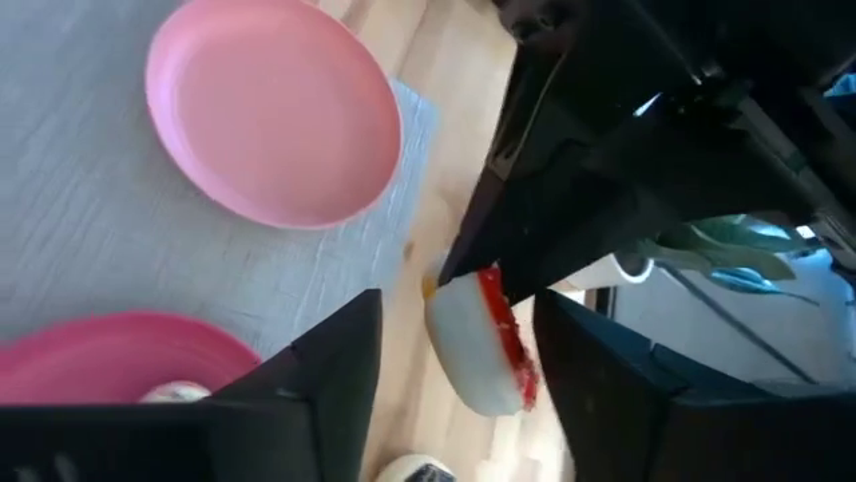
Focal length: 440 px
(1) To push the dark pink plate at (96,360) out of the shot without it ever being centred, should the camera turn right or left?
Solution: right
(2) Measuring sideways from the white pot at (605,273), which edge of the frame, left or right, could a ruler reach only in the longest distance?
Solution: left
